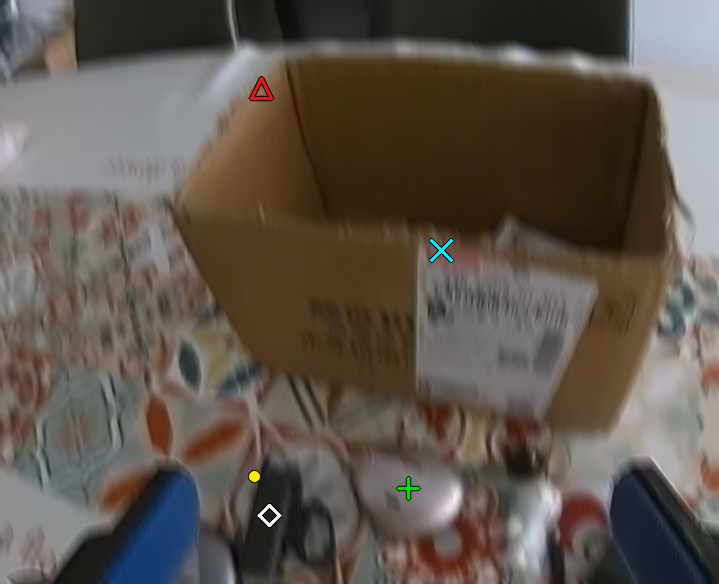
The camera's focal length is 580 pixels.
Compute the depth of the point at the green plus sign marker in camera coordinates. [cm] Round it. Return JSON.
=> {"answer_cm": 29}
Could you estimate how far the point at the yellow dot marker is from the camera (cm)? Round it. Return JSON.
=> {"answer_cm": 34}
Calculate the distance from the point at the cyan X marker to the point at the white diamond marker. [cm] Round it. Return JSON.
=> {"answer_cm": 17}
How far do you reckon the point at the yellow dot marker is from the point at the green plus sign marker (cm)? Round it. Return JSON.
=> {"answer_cm": 10}
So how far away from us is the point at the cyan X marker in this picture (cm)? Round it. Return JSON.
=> {"answer_cm": 23}
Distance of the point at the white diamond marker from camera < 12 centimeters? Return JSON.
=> {"answer": false}
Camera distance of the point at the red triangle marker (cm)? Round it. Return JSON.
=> {"answer_cm": 34}
